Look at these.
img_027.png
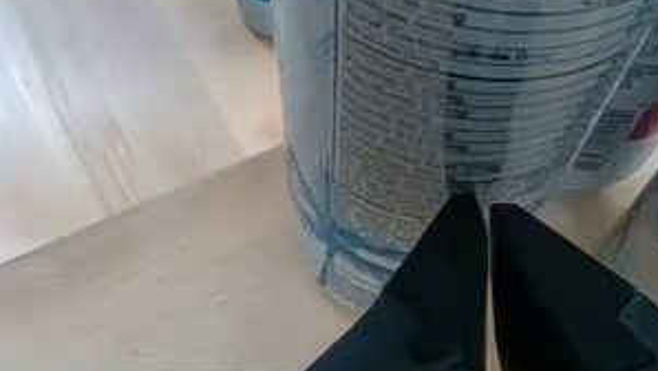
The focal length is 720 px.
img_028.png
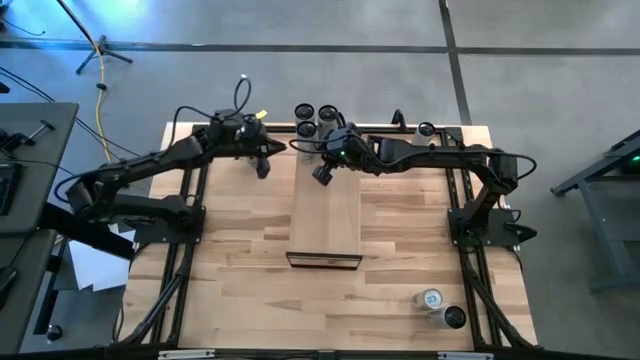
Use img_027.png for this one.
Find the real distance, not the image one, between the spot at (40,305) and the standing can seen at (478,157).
0.119 m

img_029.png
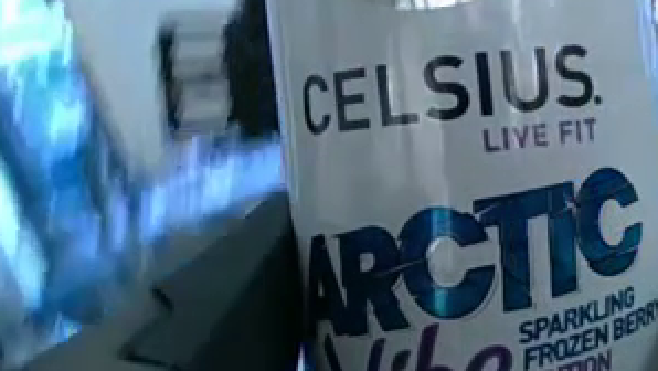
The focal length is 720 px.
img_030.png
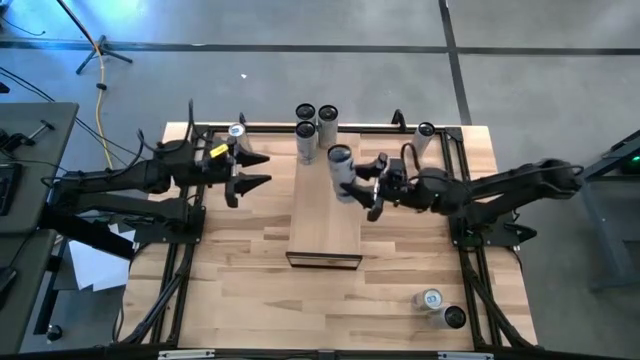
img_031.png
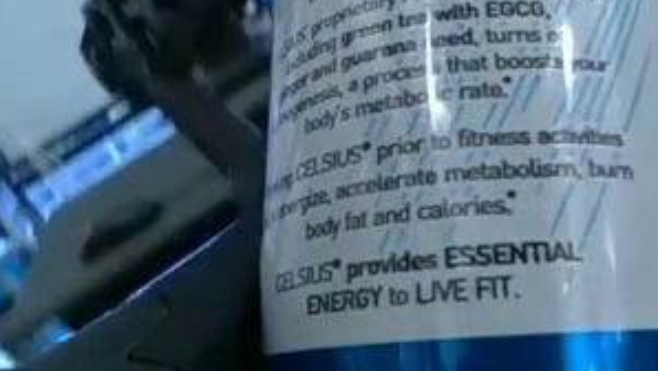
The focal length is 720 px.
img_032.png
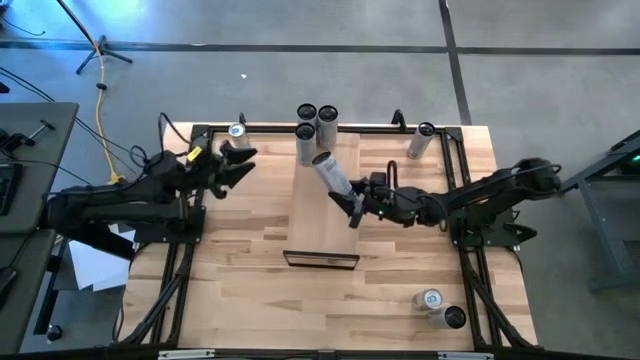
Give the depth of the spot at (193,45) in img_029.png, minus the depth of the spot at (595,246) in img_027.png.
0.164 m

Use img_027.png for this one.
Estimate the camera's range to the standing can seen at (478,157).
0.108 m

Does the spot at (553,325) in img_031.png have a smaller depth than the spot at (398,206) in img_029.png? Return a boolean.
True

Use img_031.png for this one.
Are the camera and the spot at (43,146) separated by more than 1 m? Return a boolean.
True

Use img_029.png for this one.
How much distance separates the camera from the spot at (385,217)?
0.083 m

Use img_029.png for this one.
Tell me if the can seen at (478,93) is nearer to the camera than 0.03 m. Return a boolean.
False

